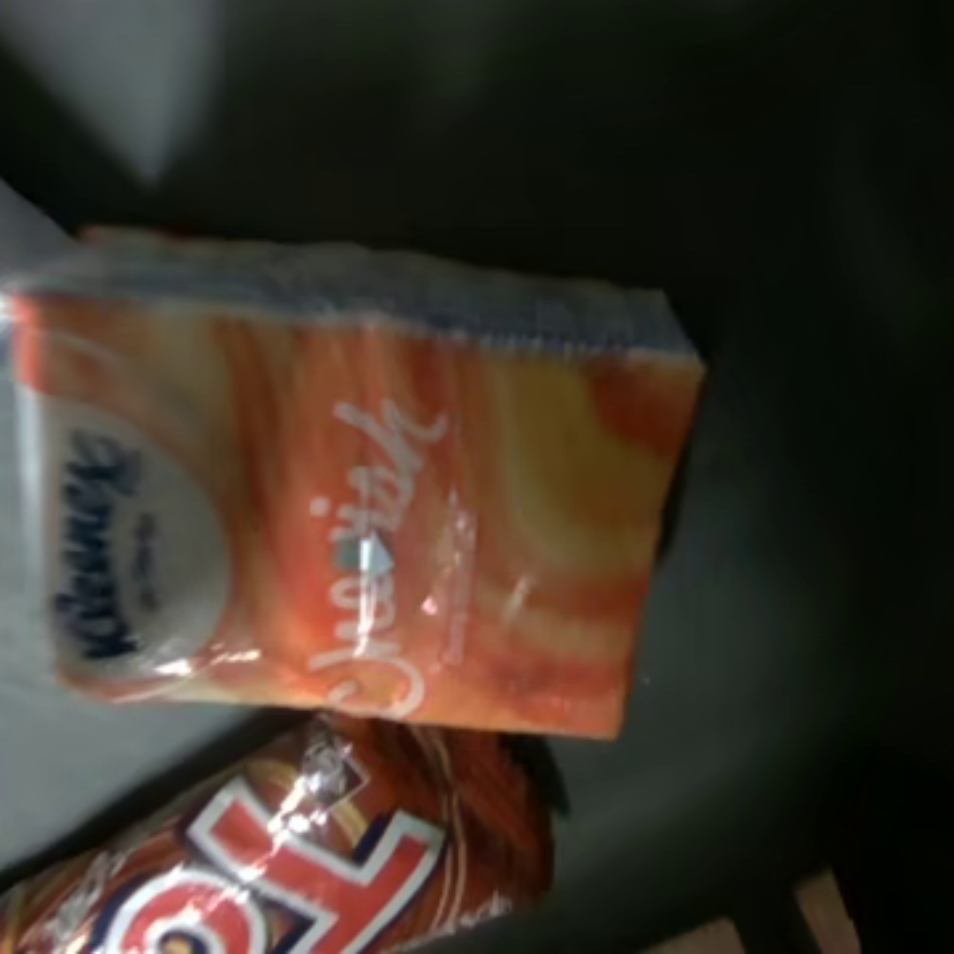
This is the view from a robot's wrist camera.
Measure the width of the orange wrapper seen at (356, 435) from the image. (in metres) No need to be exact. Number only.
0.07
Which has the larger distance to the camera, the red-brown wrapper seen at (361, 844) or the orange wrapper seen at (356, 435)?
red-brown wrapper
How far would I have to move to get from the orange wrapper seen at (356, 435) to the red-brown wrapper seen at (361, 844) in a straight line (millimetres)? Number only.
69
